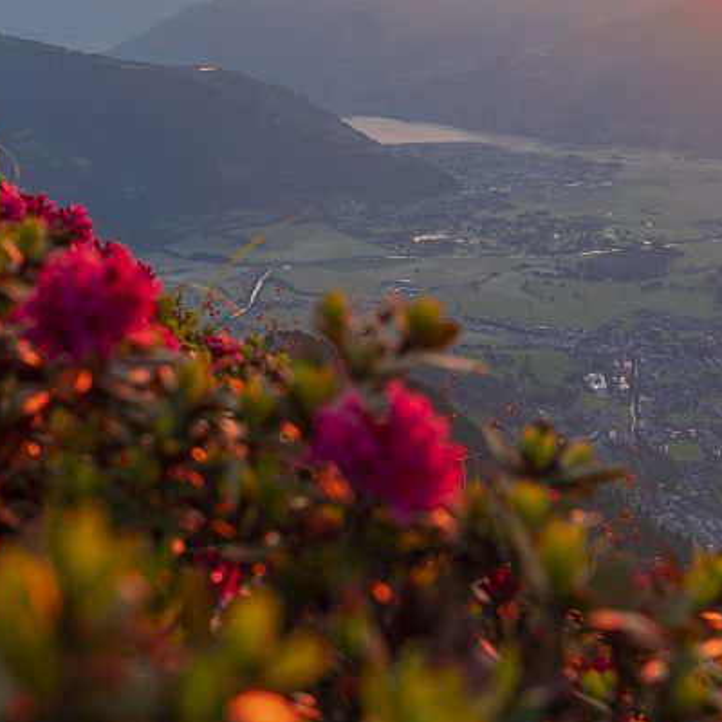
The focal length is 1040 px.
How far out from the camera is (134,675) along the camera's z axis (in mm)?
1310

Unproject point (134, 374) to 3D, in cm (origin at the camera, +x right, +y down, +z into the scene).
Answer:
(-54, 3, 249)

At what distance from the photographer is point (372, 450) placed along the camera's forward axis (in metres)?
2.16

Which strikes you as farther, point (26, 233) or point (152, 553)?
point (26, 233)

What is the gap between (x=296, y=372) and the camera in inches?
97.1

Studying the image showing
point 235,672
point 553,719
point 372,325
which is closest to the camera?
point 235,672

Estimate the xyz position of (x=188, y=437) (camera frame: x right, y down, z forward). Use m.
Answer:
(-0.41, 0.18, 2.49)

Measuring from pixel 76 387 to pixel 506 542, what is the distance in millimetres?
1075

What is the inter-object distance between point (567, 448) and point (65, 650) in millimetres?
1759

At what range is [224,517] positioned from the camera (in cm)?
255

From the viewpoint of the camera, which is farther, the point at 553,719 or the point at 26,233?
the point at 26,233

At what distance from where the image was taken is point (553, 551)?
2.00 meters

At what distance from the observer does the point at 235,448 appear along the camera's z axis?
255 cm

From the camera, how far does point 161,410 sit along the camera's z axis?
2.46m

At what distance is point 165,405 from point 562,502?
0.97 meters

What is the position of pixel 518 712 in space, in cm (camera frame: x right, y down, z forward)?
(26, 58, 177)

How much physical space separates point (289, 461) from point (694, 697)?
3.26 ft

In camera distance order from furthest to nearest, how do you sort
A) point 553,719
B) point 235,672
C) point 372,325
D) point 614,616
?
point 372,325 → point 553,719 → point 614,616 → point 235,672

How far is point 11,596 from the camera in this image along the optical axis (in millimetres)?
1180

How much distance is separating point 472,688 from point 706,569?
101 centimetres

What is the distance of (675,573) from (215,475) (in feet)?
3.89

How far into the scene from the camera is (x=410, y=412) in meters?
2.18
